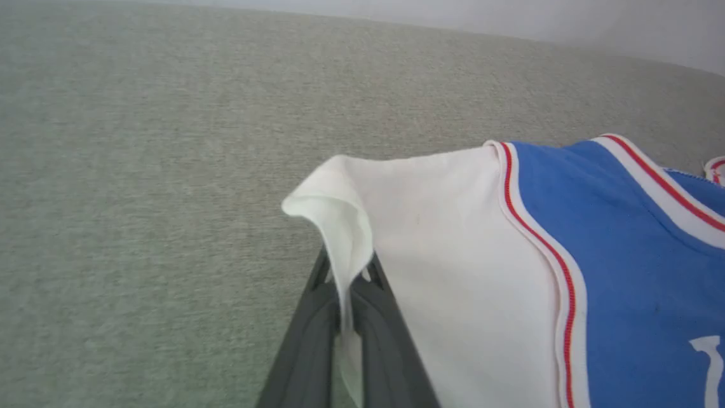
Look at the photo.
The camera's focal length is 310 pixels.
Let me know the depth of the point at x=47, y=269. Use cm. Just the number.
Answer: 11.9
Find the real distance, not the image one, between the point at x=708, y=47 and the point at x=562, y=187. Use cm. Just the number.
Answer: 63.0
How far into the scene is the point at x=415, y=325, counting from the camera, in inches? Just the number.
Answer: 5.0
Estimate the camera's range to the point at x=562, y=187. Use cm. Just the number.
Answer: 17.7
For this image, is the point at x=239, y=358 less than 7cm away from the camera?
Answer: No.
